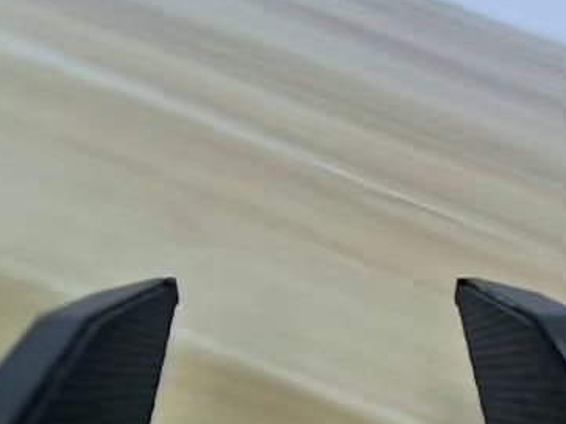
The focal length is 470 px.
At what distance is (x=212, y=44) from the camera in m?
0.308

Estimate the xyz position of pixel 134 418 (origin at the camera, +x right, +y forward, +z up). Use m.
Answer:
(-0.025, 0.077, -0.035)

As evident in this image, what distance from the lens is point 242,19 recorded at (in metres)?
0.348

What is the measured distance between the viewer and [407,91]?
1.093 feet

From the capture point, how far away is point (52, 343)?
0.205ft

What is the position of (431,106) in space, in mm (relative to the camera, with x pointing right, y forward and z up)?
(97, 323, 69)

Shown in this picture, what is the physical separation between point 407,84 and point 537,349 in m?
0.297

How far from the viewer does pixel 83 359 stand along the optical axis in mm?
62

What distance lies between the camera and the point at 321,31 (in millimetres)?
373

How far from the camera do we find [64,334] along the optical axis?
64 millimetres

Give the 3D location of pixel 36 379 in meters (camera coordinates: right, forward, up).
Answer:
(-0.031, 0.057, -0.021)

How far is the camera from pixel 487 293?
85 millimetres

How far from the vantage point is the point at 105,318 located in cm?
6.8
